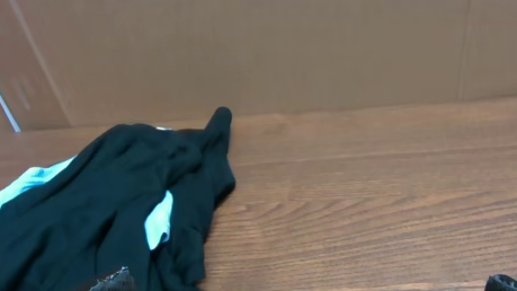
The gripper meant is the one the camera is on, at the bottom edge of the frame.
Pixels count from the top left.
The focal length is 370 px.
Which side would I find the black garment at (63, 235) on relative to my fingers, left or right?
left
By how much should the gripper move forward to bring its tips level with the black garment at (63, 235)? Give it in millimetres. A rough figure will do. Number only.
184
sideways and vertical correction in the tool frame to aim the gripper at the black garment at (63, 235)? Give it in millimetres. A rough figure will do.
216 to the left and 127 down
